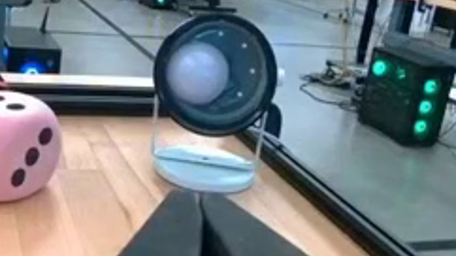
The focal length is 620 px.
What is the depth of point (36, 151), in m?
0.541
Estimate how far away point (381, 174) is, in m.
2.992
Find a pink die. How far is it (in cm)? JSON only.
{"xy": [0, 142], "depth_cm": 51.4}
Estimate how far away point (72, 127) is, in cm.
74.7
